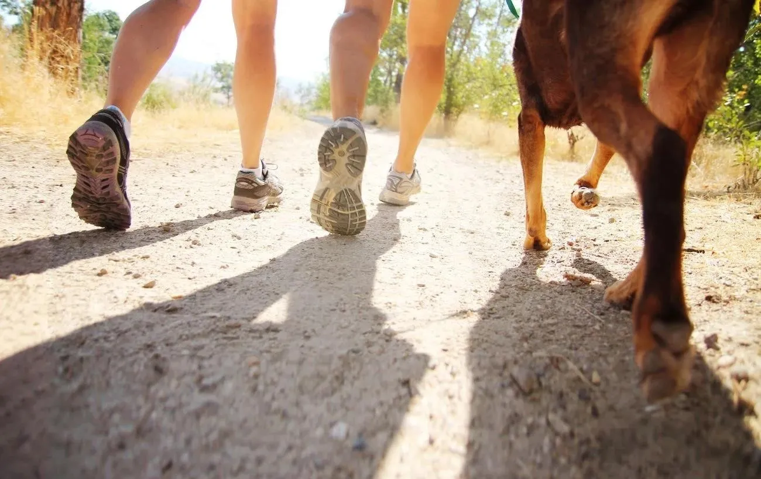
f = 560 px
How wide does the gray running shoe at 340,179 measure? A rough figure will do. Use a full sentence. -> The real-world width of the gray running shoe at 340,179 is close to 0.1 m.
